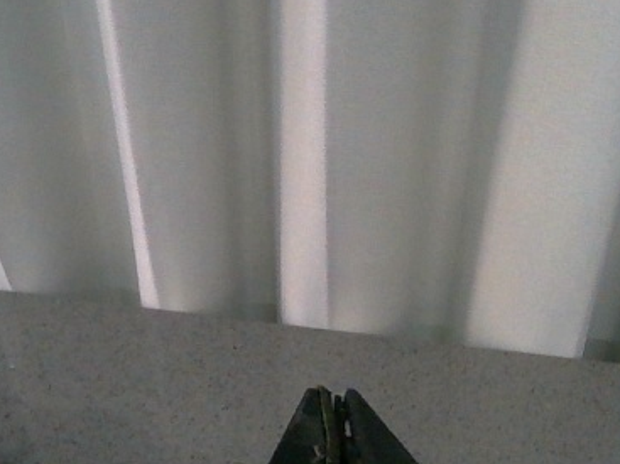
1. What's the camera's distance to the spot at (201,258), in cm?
Looks like 59.6 cm.
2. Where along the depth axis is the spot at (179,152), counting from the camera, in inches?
Maybe 21.1 in.
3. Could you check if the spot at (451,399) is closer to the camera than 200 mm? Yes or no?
no
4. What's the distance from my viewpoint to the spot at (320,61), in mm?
The depth is 457 mm.
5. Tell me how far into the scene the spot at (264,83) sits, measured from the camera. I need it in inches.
The depth is 20.7 in.
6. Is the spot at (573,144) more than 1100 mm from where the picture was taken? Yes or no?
no
